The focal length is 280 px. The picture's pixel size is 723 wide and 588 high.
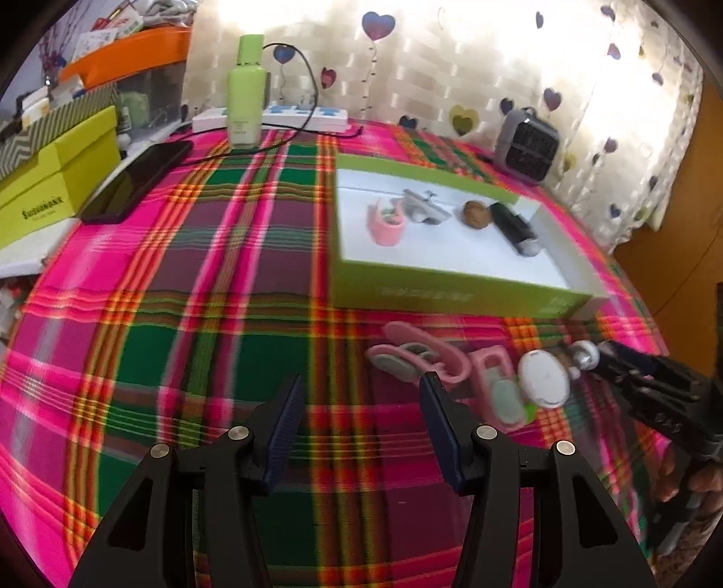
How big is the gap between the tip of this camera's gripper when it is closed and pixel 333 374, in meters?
0.014

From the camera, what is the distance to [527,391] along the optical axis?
0.368 feet

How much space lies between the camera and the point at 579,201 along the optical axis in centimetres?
67.1

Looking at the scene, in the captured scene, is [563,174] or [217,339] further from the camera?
[563,174]

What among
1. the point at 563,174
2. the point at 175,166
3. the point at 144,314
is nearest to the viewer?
the point at 144,314

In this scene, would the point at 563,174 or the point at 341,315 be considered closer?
the point at 341,315

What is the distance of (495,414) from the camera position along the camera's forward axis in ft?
0.375

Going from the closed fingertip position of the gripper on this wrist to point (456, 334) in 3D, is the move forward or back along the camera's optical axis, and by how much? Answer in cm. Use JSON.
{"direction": "forward", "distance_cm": 3.2}

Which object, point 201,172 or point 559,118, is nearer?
point 201,172

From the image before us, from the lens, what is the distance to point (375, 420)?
0.123 m

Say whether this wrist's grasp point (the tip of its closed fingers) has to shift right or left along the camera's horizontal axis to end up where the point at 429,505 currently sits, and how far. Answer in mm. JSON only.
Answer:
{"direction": "right", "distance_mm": 31}

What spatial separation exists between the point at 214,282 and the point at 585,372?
27.7cm

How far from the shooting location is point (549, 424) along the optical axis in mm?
132

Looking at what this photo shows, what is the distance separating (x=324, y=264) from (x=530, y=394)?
142mm

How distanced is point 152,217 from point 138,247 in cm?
3.9

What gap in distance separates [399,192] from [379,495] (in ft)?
0.804

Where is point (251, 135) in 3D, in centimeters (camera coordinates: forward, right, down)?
(27.4, -13.5, -21.1)

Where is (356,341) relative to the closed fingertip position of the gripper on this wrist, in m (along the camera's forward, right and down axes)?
(0.017, -0.002, -0.017)

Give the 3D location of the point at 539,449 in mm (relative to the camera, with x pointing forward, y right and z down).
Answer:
(67, 57, 45)

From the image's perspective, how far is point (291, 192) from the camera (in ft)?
0.744

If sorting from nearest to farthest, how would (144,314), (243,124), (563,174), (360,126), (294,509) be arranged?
(294,509)
(144,314)
(243,124)
(360,126)
(563,174)

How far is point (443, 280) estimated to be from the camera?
0.474ft

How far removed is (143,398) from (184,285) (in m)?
0.075

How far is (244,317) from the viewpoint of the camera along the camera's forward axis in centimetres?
14.4

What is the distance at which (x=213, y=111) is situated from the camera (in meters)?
0.334

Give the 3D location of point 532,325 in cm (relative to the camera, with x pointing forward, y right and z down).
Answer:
(18.0, 12.8, 1.3)

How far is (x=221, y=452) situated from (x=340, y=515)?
0.062 m
